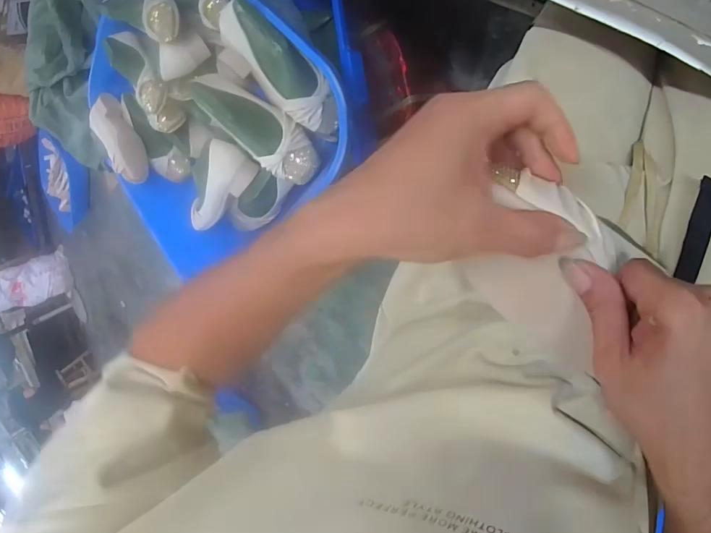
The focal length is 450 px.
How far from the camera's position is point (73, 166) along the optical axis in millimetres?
2161

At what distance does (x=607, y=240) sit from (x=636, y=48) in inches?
8.16

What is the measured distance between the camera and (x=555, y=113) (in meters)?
0.21

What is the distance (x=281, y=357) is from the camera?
1647 millimetres

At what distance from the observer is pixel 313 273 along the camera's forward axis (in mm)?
242

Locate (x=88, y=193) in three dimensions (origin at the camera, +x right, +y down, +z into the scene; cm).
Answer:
(-155.5, -38.1, 222.6)

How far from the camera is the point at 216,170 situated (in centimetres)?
69.3

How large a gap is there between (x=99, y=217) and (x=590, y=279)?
2.62 m

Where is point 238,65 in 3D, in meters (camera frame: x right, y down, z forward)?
(-0.180, -0.300, 0.608)

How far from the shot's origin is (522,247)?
0.695ft

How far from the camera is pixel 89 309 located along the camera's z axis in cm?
300.0

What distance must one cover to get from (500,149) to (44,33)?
1138mm

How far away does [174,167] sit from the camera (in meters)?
0.84

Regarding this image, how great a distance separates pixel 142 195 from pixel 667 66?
918 mm

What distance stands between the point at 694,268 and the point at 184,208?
0.88 meters

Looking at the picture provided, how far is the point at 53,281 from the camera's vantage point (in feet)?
9.61

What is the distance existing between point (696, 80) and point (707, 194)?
0.11 meters

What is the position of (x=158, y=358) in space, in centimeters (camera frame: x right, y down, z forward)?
(-14.6, 7.1, 30.4)
